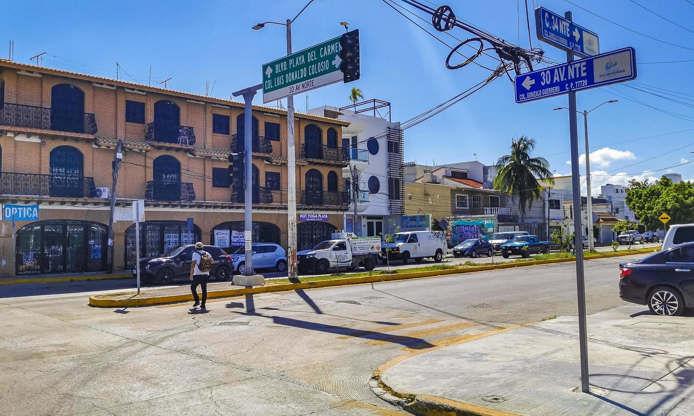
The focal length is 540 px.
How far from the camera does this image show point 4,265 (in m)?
25.8

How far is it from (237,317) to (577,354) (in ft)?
24.6

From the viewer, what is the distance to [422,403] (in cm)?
573

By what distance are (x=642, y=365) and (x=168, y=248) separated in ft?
95.1

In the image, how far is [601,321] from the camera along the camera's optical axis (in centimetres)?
1057

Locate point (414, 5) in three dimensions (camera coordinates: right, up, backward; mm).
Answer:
(1526, 4587, -12344)

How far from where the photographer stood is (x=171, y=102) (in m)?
32.4

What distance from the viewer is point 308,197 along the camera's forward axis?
39438mm

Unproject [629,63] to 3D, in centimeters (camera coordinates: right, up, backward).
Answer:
(274, 141, -528)

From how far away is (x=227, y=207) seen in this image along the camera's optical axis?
3419 centimetres

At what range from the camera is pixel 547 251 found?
40.2 meters

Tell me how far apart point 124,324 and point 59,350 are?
2.80 metres

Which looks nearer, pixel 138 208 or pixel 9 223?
pixel 138 208

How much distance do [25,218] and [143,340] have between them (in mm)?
20610

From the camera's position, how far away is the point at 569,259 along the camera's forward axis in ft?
107

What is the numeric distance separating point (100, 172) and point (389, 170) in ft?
84.0

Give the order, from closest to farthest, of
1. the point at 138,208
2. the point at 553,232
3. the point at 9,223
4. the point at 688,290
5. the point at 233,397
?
the point at 233,397 → the point at 688,290 → the point at 138,208 → the point at 9,223 → the point at 553,232

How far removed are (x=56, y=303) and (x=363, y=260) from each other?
1525 centimetres

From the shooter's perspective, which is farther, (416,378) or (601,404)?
(416,378)

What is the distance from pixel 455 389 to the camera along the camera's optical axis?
6.05 meters

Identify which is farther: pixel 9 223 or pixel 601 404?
pixel 9 223

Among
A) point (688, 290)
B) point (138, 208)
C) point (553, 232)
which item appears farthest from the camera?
point (553, 232)

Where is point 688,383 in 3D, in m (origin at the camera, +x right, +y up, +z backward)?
(3.74, -1.92, -5.96)
